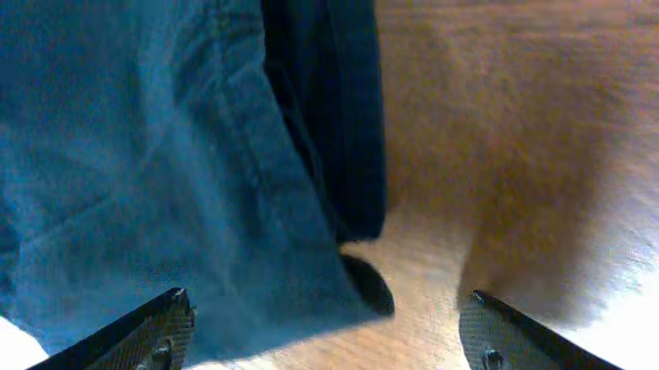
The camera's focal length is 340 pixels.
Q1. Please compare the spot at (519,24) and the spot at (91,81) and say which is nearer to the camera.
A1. spot at (519,24)

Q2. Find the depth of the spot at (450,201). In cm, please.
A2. 9.8

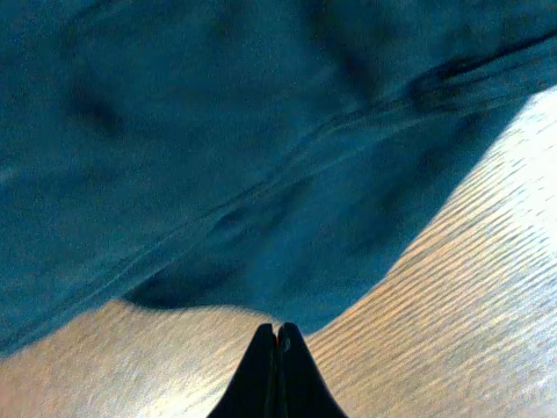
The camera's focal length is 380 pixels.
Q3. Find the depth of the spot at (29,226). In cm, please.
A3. 12.7

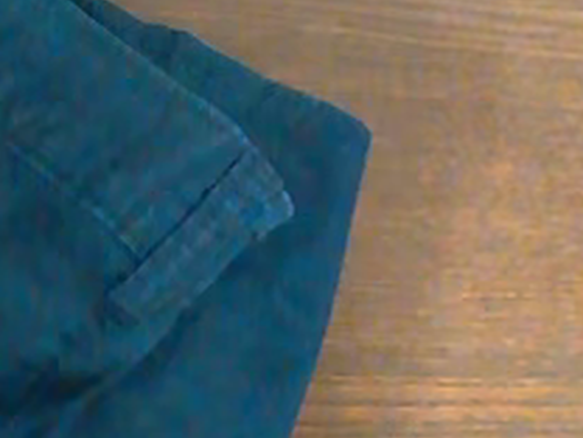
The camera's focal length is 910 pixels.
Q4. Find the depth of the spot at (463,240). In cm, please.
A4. 33.7

